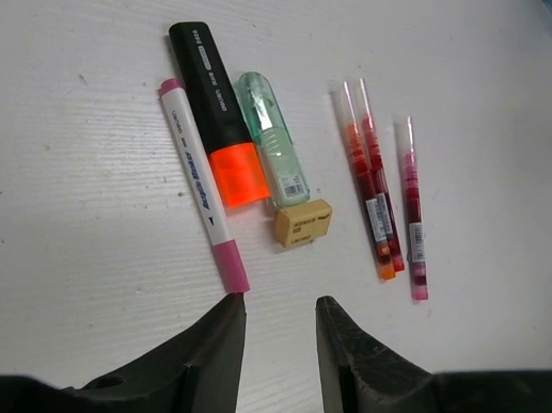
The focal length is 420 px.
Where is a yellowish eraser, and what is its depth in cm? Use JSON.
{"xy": [300, 224], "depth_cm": 24.5}
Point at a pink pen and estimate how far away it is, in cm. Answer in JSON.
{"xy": [403, 129], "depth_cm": 32.5}
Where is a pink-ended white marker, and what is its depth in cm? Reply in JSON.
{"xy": [172, 94], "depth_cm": 22.1}
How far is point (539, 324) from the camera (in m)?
0.405
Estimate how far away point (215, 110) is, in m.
0.227
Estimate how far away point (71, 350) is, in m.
0.192
